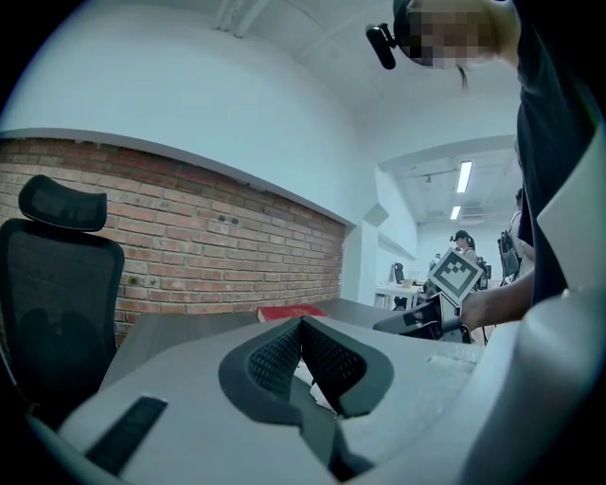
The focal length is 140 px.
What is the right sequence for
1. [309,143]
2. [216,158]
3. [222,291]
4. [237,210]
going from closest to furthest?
[216,158], [222,291], [237,210], [309,143]

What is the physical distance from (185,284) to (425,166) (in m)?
3.853

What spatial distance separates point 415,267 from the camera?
13.629ft

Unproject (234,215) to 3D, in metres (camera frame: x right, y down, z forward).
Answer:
(-0.373, -0.152, 0.742)

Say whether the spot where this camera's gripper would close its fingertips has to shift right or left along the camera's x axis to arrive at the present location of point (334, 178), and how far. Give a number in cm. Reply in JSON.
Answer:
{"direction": "right", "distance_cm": 27.0}

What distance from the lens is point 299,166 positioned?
2.904 ft

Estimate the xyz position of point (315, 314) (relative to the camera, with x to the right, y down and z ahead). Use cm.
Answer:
(6.1, 31.2, 57.9)

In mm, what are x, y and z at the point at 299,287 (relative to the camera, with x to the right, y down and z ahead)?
(-15, 328, 1024)

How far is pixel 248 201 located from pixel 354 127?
1.825m

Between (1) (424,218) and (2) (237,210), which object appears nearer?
(2) (237,210)

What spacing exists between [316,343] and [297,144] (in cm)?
109.7

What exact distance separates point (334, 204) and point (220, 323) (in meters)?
1.067

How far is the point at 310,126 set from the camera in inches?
38.41

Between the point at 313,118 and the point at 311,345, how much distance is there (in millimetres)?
1482

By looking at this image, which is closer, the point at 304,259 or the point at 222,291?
the point at 222,291

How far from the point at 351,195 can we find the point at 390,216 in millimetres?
1366

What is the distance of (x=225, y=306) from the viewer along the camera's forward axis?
0.683 m

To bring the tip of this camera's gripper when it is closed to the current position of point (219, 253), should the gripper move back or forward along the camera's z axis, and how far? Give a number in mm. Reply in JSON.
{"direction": "forward", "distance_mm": 573}

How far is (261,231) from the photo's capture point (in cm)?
84.9

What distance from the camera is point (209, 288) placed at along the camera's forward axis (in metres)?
0.638

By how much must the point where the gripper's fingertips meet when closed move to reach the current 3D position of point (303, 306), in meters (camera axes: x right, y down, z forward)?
(0.001, 0.265, 0.570)

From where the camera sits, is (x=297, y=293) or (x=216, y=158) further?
(x=297, y=293)

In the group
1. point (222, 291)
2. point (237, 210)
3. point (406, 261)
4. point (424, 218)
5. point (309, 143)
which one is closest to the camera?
point (222, 291)

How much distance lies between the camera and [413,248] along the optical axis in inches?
144.74

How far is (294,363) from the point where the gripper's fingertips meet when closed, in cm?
4.3

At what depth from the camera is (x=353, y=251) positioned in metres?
1.345

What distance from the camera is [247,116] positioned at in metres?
0.639
